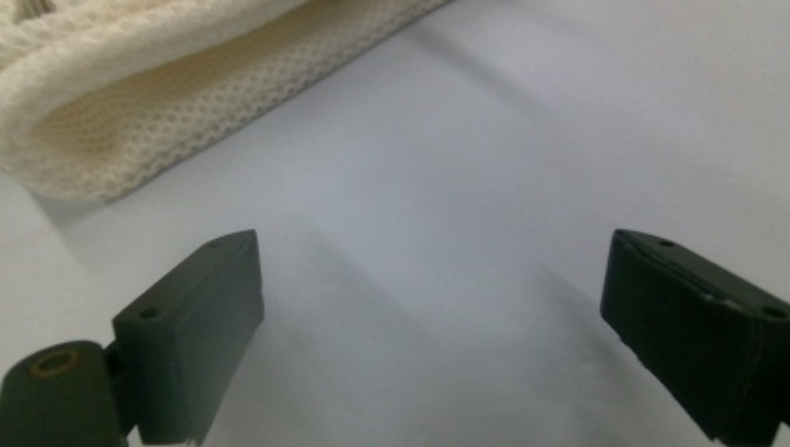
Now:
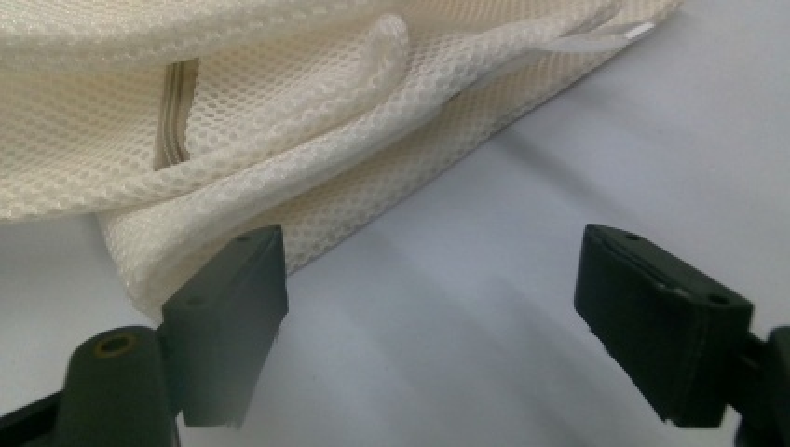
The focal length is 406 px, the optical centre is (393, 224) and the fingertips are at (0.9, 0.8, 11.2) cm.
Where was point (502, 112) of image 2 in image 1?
[410, 1]
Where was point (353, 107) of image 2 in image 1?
out of view
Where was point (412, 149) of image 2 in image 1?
[312, 30]
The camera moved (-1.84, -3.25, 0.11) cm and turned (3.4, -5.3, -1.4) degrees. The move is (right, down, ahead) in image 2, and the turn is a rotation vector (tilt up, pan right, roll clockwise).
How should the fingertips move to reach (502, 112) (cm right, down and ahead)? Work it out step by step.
Match in image 1: (410, 1)
Lens distortion: small
With the camera's turn undone = (410, 1) rotated by (-3.4, 5.3, 1.4) degrees = (452, 31)
Shift in y = 31 − 112 = -81 px
Pixels from centre = 31 − 224 = -193 px
Depth = (focal length × move down − pixels from centre × move ahead) ÷ shift = (406 × (-3.25) − (-193) × 0.11) ÷ (-81) = (-1319.5 − (-21.23)) ÷ (-81) = -1298.27 ÷ (-81) = 16.0 cm
Right of the camera = (x − centre x) × depth ÷ focal length = (502 − 393) × 16.0 ÷ 406 = 4.3 cm
Down from the camera = (y − centre y) × depth ÷ focal length = (112 − 224) × 16.0 ÷ 406 = -4.4 cm
Offset = (right, down, depth) − fingertips = (4.3, -4.4, 16.0) − (0.9, 0.8, 11.2) = (3.4, -5.2, 4.8) cm
Would closing now pinch that exact spot? no
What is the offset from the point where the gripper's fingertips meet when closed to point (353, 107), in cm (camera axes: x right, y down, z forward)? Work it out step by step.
Match in image 1: out of view, so can't triangulate
Estimated depth ≈ 13.1 cm
Right of the camera = (x − centre x) × depth ÷ focal length = (353 − 393) × 13.1 ÷ 406 = -1.3 cm
Down from the camera = (y − centre y) × depth ÷ focal length = (107 − 224) × 13.1 ÷ 406 = -3.8 cm
Offset = (right, down, depth) − fingertips = (-1.3, -3.8, 13.1) − (0.9, 0.8, 11.2) = (-2.2, -4.6, 1.9) cm
Would closing now pinch that exact spot? no
